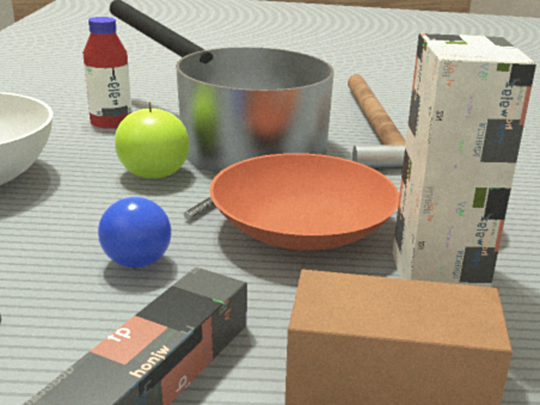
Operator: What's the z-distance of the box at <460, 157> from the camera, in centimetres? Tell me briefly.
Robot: I'd say 48.3 cm.
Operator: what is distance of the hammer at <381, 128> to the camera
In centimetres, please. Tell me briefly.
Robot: The camera is 82.6 cm from the hammer at <381, 128>.
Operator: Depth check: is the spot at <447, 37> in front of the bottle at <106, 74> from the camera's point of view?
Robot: yes
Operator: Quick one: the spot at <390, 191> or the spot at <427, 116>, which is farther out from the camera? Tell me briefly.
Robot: Farther: the spot at <390, 191>
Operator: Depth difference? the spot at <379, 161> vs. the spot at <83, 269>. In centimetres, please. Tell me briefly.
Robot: by 18.0 cm
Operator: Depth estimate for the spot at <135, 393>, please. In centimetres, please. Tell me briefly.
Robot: 39.5 cm from the camera.
